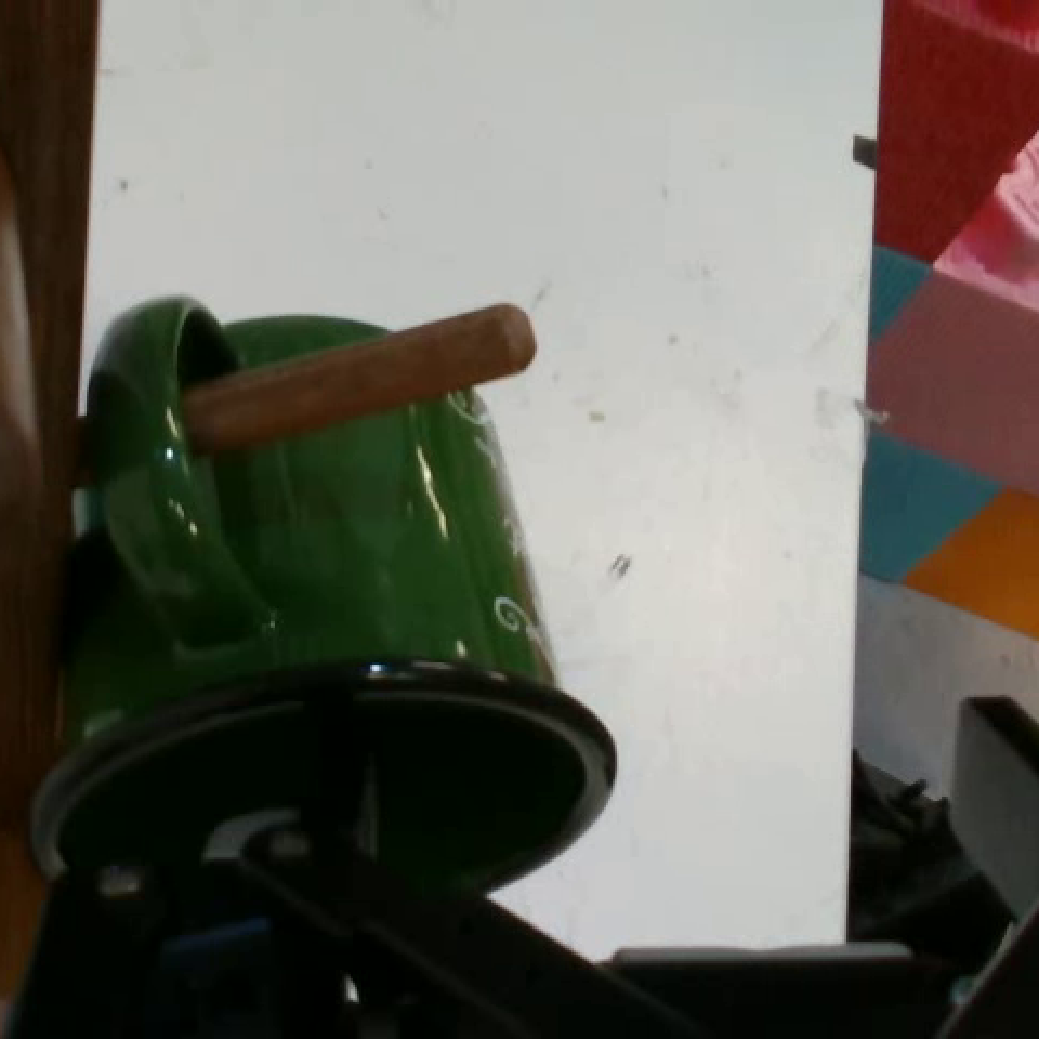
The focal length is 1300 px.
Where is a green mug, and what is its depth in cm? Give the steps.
Position in the image: (338, 568)
Endpoints: (69, 584), (536, 601)
Apparent span = sqrt((536 - 69)^2 + (601 - 584)^2) = 467 px
Actual span: about 7.2 cm
Depth = focal length * actual span / apparent span = 1300 * 7.2 / 467 = 20.0 cm
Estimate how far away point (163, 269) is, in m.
0.380
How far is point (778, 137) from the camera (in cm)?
48.7
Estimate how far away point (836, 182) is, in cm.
48.3
